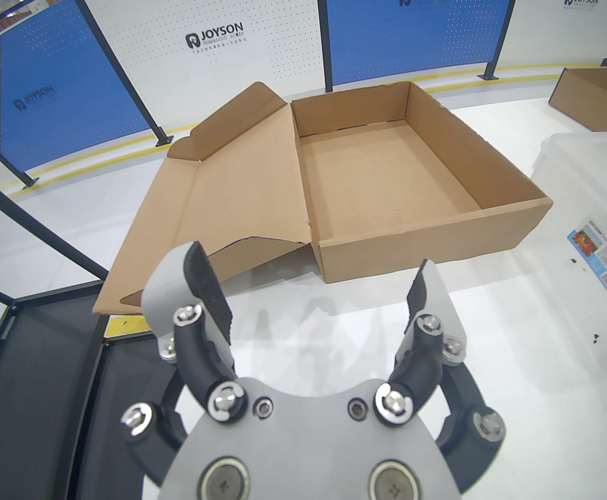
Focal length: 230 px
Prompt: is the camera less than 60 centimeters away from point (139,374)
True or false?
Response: true

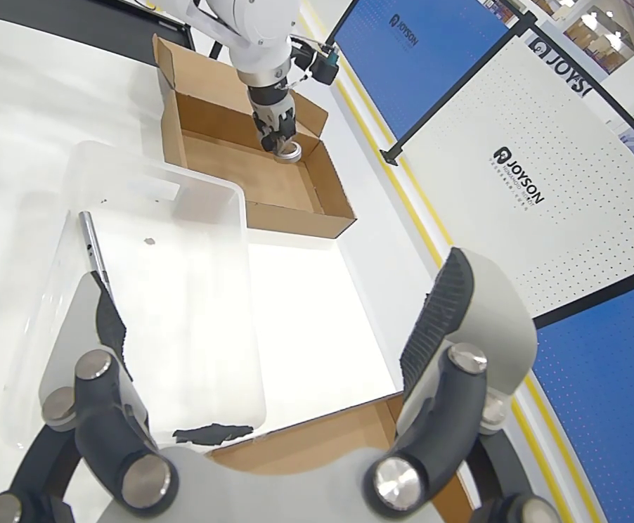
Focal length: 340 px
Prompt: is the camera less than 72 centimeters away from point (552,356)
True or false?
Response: false

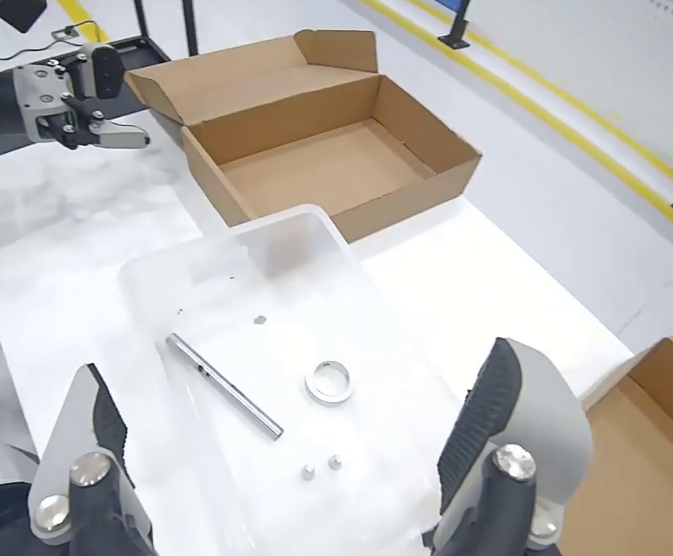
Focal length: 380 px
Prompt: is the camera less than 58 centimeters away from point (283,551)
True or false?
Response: true

